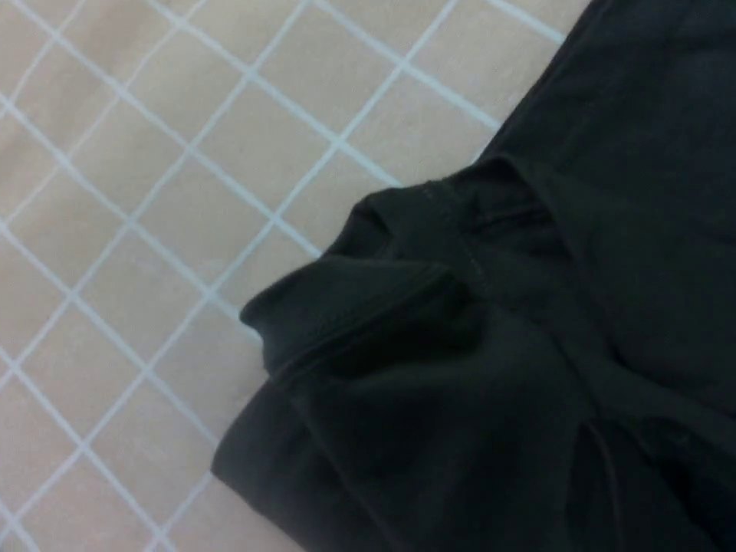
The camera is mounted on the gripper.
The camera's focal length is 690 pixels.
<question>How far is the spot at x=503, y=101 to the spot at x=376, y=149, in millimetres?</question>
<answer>48</answer>
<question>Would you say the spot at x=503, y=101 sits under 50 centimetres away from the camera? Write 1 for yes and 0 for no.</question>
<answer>1</answer>
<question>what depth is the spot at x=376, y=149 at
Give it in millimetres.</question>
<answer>259</answer>
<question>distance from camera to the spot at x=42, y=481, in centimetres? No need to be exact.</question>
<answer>27</answer>
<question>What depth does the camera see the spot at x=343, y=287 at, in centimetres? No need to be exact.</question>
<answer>21</answer>
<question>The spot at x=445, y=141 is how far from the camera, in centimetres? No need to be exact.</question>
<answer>25</answer>
